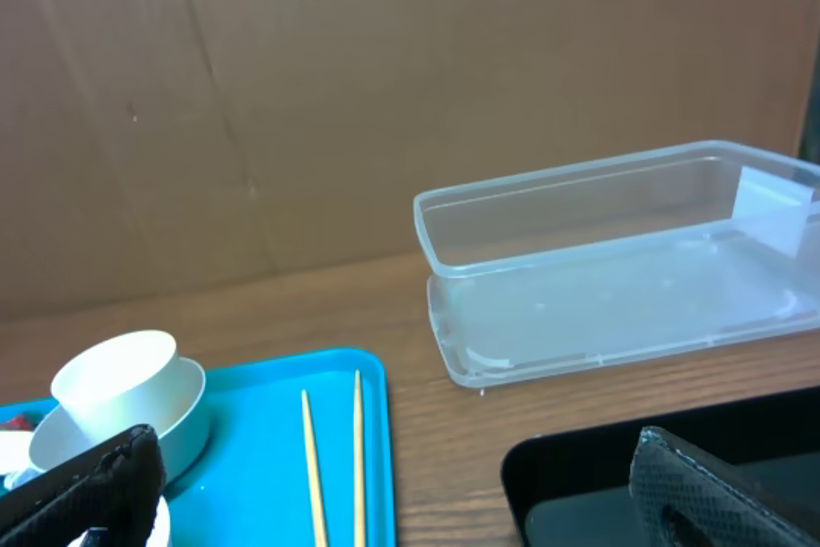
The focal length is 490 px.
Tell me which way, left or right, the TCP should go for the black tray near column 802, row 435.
right
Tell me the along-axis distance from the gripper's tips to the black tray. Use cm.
14.1
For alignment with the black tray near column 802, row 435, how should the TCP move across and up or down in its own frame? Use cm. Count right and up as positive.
(22.8, -12.6)
